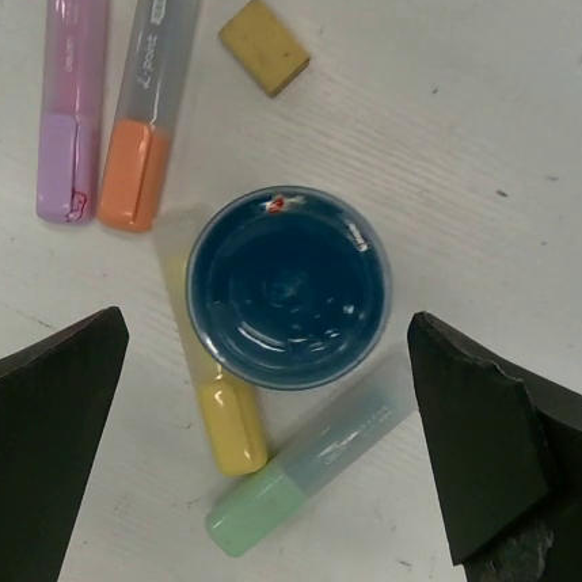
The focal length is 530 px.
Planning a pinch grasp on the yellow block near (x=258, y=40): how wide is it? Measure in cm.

2.2 cm or so.

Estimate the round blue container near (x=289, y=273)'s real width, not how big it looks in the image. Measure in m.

About 0.064 m, judging by the image.

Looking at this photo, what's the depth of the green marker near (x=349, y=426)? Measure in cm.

Depth: 22.8 cm.

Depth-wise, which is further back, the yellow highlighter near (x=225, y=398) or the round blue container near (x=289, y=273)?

It's the yellow highlighter.

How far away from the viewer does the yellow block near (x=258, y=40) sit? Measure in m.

0.210 m, roughly.

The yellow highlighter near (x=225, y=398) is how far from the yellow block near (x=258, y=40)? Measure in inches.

I'd say 5.8 in.

